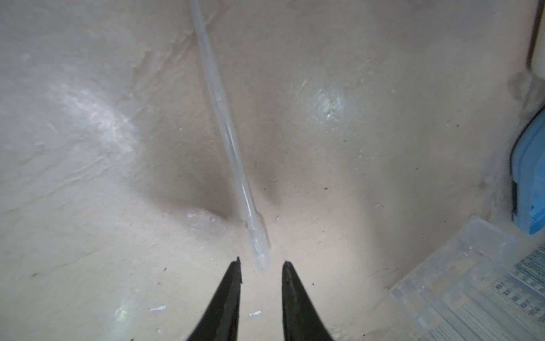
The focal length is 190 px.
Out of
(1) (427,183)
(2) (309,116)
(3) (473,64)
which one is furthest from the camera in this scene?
(1) (427,183)

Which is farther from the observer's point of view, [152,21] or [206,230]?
[206,230]

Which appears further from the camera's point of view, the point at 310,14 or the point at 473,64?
the point at 473,64

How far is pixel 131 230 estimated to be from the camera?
94 mm

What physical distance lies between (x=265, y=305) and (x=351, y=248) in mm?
87

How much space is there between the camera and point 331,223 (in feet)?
0.468

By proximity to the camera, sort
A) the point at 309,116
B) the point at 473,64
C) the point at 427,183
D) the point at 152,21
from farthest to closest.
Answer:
the point at 427,183 → the point at 473,64 → the point at 309,116 → the point at 152,21

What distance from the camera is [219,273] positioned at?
12.8cm

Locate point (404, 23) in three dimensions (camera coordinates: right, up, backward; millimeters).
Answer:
(70, 64, -93)

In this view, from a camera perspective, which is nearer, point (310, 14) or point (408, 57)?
point (310, 14)

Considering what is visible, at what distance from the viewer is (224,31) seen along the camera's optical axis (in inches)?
2.81

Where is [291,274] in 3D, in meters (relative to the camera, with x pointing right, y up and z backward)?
(0.013, -0.044, -0.081)

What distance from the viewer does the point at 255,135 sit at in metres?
0.093

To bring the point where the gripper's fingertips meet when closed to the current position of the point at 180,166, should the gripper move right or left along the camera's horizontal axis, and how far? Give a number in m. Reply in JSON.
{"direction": "left", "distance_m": 0.037}

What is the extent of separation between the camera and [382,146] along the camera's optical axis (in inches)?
4.92

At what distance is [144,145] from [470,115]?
0.214m

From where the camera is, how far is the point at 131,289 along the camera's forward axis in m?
0.110

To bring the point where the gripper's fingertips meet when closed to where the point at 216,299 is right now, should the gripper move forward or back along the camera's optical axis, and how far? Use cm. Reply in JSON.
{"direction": "back", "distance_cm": 2.5}

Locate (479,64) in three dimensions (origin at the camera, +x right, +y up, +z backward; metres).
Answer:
(0.139, 0.059, -0.121)

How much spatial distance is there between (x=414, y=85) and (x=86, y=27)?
0.503ft

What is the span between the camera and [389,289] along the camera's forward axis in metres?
0.236

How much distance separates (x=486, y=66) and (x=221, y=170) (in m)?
0.180

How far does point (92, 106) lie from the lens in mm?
68

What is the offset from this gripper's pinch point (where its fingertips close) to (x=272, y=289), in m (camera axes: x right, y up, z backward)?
(0.010, -0.044, -0.062)

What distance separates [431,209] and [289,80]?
195mm

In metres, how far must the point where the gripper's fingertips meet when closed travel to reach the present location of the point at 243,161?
0.053
